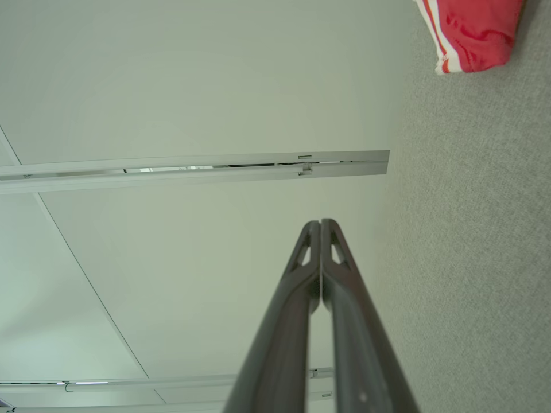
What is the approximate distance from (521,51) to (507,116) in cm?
3.6

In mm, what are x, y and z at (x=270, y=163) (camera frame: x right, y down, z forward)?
(-12, -115, 782)

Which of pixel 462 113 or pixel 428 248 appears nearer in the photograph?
pixel 462 113

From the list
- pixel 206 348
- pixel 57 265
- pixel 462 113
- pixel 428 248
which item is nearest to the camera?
pixel 462 113

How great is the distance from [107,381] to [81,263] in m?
0.749

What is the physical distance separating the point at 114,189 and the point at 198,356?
0.809 metres

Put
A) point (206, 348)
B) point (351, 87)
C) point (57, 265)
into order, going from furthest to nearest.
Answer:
point (206, 348) → point (57, 265) → point (351, 87)

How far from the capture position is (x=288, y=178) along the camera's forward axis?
0.794 metres

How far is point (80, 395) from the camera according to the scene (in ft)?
4.639

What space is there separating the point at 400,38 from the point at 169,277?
0.969m

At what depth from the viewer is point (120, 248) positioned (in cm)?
93.8

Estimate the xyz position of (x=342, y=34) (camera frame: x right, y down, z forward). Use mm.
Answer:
(149, -381, 608)

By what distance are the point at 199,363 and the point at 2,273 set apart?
2.588 ft

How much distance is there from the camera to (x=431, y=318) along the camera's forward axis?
254mm

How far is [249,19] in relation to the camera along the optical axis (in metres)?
0.613

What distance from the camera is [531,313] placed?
13.9 centimetres

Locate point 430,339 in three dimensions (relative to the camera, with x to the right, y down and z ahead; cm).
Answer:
(15.1, 13.1, 25.8)

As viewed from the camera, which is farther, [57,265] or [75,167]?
[57,265]

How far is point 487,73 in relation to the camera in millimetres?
168

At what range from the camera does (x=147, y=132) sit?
76.2cm

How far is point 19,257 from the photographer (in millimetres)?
959

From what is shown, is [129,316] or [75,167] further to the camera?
[129,316]

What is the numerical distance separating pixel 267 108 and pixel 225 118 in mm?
110
